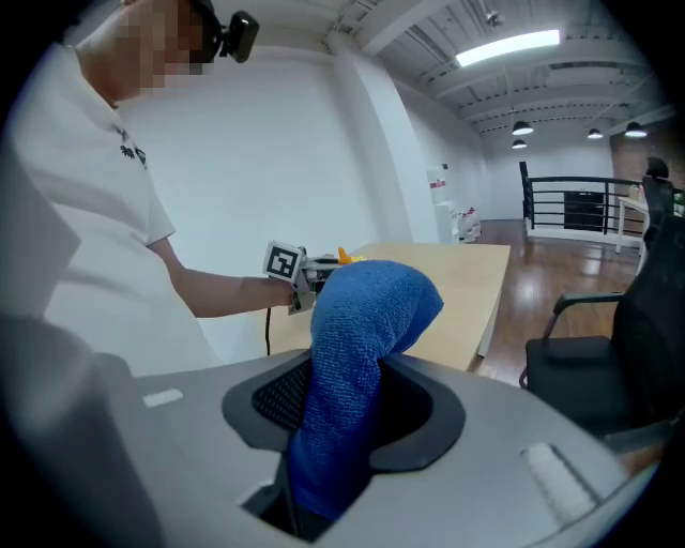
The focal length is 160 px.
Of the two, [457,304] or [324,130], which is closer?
[457,304]

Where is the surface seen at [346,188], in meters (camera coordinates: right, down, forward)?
(0.015, -0.657, 1.192)

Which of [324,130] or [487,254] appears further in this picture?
[324,130]

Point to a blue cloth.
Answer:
(353, 365)

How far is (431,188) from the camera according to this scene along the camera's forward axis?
5.493ft

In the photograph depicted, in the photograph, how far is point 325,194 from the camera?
1107 mm

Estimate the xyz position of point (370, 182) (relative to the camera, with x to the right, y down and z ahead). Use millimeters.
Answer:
(235, -796, 1318)

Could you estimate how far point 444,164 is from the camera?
2.128m

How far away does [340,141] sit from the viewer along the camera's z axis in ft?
3.632

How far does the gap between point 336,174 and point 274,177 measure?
1.552ft

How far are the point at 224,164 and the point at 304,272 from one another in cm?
98.0

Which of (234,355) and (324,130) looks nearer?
(234,355)

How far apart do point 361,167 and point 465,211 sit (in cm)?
259.5

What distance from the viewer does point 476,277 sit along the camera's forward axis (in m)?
0.480

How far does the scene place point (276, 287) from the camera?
1.147 ft

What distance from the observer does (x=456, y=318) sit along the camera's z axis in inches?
14.61

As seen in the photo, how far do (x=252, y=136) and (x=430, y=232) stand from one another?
1700 millimetres

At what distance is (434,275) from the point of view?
597 millimetres
